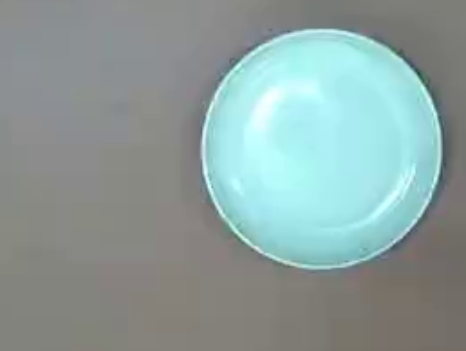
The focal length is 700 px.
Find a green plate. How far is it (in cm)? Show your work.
Pixel: (322, 131)
Edges: (321, 29), (321, 268)
Span in the image = 268 - 29 = 239 px
True span: about 19.9 cm
Distance from the camera = focal length * true span / span in the image = 700 * 19.9 / 239 = 58.3 cm
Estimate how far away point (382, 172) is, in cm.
59.6
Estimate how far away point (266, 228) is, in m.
0.607
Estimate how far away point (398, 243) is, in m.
0.614
